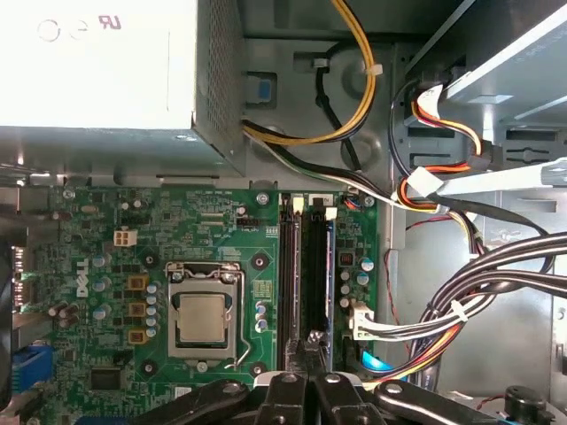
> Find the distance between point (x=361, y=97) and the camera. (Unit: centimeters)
25.2
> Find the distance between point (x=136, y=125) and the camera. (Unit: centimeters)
9.8
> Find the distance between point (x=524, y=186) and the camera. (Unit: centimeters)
11.6
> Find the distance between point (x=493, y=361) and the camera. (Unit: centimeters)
26.7
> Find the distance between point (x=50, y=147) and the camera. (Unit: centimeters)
13.6
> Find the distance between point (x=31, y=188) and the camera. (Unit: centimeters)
22.5
